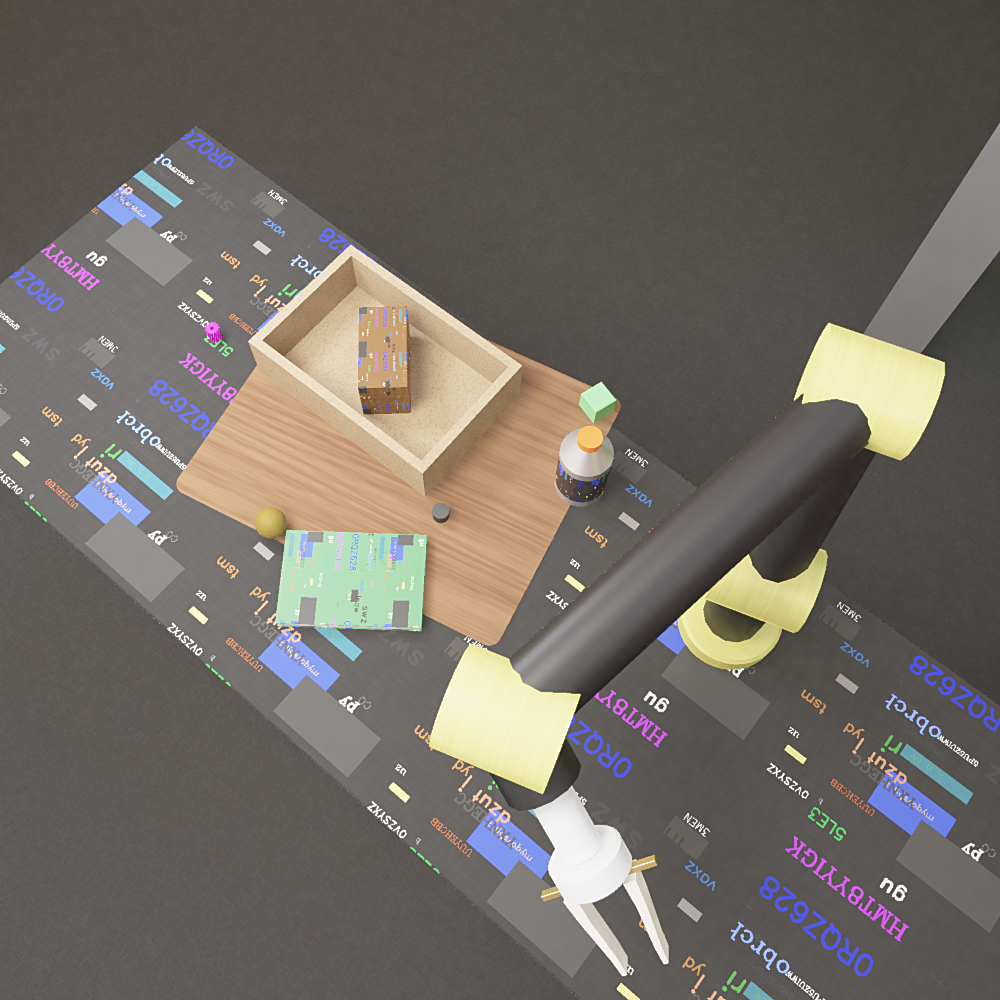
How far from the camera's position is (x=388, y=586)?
4.152 ft

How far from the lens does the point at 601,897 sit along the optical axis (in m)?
0.88

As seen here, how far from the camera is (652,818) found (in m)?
1.18

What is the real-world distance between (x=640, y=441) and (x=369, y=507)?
1.13 m

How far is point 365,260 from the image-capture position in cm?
138.4

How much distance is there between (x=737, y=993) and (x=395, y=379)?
0.82 meters

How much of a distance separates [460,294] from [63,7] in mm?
1456

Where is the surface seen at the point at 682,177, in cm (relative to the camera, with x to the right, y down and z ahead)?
(47.4, -83.7, 263.3)

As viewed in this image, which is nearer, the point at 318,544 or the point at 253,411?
the point at 318,544

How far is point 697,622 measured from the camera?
1236mm

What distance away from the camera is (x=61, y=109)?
2.68 metres

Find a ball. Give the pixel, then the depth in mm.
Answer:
[270, 522], 1271 mm

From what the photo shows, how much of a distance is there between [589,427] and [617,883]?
0.54 meters

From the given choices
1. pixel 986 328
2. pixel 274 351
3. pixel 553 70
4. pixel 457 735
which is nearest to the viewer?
pixel 457 735

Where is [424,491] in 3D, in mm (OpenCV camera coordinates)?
(-98, -11, 1314)

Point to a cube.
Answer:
(597,402)

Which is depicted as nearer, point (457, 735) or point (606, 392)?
point (457, 735)

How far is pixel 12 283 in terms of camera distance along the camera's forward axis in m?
1.45

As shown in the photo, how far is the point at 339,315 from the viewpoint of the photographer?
56.43 inches
